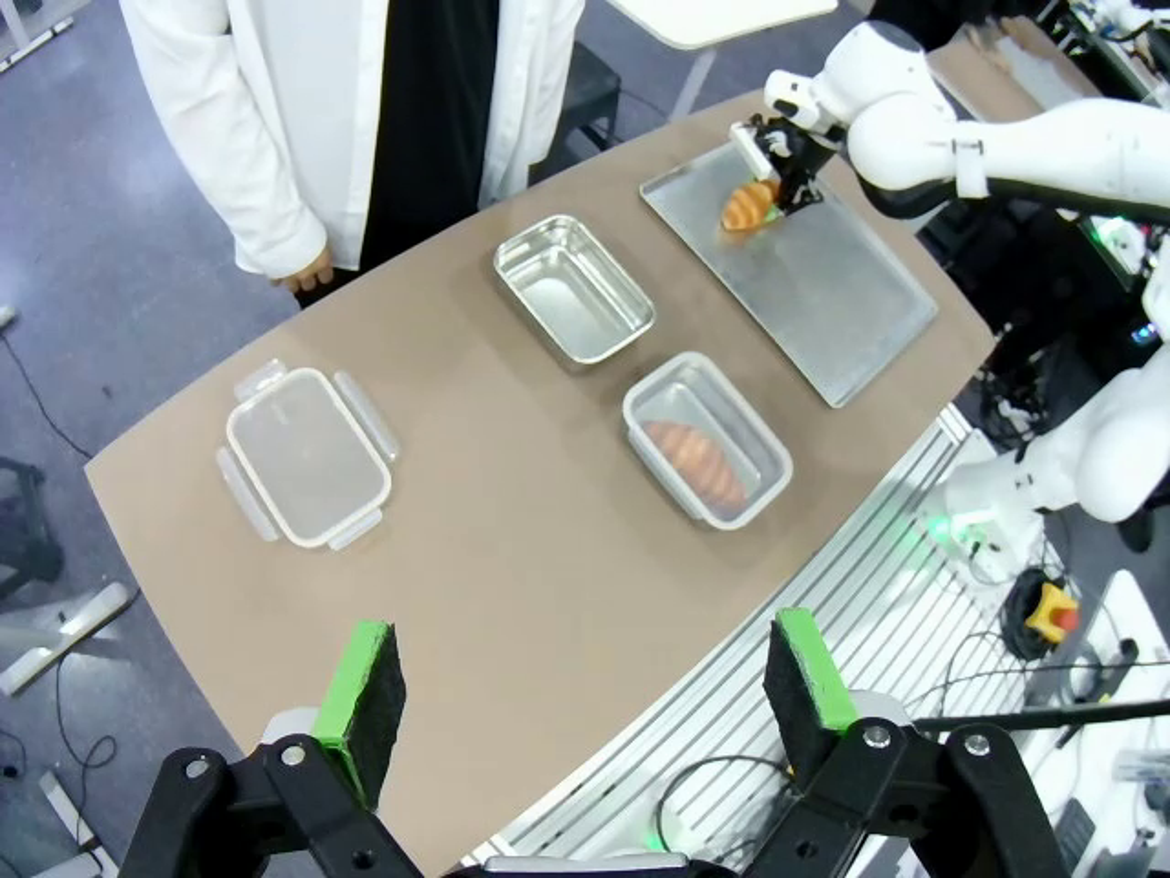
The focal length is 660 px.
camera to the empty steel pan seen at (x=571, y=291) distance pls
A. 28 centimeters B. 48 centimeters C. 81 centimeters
C
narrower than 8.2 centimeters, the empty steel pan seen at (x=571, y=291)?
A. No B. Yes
A
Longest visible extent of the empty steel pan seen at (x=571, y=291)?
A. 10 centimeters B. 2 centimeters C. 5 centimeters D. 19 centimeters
D
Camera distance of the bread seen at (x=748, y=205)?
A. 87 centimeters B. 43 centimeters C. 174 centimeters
A
